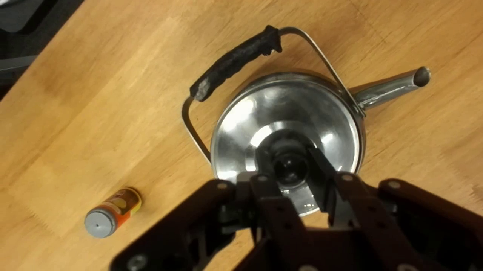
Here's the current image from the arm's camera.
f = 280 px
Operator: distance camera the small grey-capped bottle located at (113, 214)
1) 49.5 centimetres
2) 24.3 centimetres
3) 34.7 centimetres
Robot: 2) 24.3 centimetres
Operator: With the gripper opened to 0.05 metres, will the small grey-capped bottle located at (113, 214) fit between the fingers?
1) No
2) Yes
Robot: 2) Yes
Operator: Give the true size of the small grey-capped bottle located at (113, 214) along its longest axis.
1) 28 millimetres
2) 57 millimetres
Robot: 2) 57 millimetres
